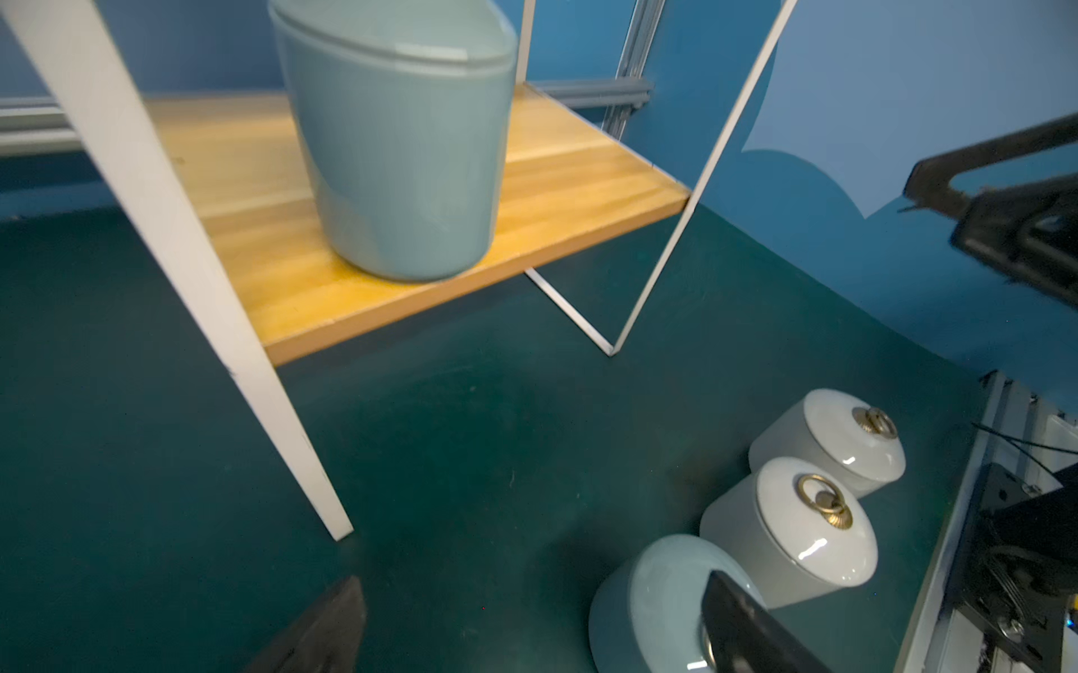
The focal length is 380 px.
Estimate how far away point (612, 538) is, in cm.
27.2
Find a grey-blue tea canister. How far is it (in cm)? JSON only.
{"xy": [398, 71], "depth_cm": 9.9}
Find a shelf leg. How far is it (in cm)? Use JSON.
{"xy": [114, 124], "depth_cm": 7.2}
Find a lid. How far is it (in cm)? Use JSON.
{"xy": [825, 538], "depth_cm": 21.4}
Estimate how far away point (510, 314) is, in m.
0.380
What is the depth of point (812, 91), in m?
0.537
